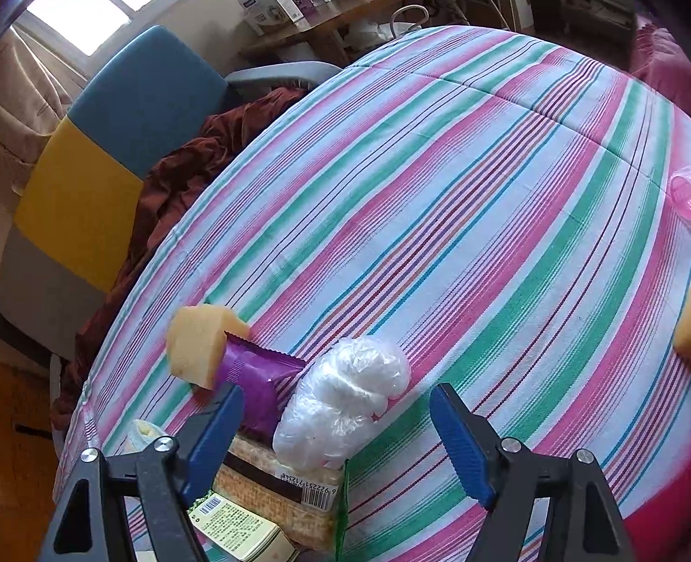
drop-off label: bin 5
Question: What's the depth of the cracker packet at [272, 479] in this frame (cm)? Digits only.
Answer: 12

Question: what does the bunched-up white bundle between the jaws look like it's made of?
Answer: Thin, crinkly plastic

Question: What's the camera depth reading for the spot at pixel [540, 376] (cm)? Digits only.
Answer: 11

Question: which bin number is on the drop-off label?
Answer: Bin 5

Question: how far between the sponge at [198, 349] and the point at [240, 533]
[cm] Digits only.
Answer: 12

Question: please estimate depth for the sponge at [198, 349]
[cm] Digits only.
Answer: 17

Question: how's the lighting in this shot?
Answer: It looks like daylight, with a bright, blown-out window at the top left.

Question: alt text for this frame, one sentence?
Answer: A robot gripper's view of a few packaged items clustered on a striped cloth, with a chair behind.

